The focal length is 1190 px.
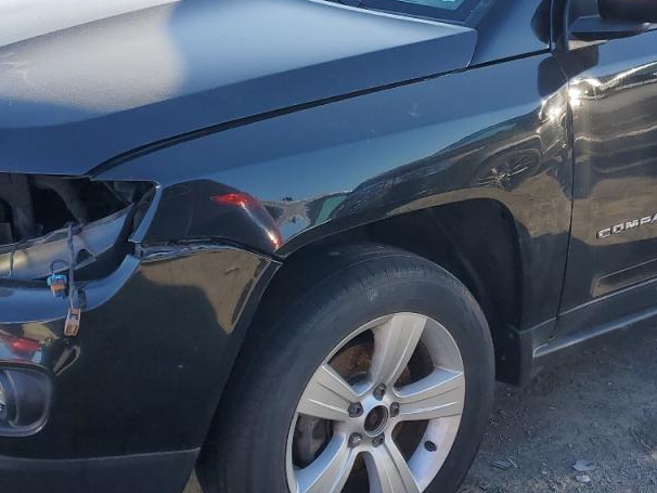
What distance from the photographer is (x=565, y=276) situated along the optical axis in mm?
3237

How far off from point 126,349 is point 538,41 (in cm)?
133

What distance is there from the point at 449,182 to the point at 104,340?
2.98 ft

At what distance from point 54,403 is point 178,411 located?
262 mm

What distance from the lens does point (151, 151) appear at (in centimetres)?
245

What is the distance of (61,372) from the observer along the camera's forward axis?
2.44 m

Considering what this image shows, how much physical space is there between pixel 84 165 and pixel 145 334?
1.21 feet

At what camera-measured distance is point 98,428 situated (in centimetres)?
253

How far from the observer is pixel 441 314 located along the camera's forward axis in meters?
2.91

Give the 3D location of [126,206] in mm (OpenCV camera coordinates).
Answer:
(-414, -83, 2464)

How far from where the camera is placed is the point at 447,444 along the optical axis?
308 cm

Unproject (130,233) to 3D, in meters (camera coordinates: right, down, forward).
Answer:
(-0.40, -0.03, 2.43)

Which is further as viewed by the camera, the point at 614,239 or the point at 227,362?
the point at 614,239

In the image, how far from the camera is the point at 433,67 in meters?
2.85

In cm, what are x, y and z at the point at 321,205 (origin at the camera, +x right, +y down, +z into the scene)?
(-1, -9, 262)

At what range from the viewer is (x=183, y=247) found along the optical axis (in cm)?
246

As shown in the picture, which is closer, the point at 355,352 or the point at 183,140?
the point at 183,140

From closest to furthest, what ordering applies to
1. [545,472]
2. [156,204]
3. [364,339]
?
[156,204] → [364,339] → [545,472]

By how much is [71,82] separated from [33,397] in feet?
2.25

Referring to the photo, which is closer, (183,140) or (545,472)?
(183,140)

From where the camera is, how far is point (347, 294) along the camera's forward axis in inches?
106

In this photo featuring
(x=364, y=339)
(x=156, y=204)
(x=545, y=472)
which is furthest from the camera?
(x=545, y=472)

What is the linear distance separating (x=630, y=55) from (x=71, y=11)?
1504 mm
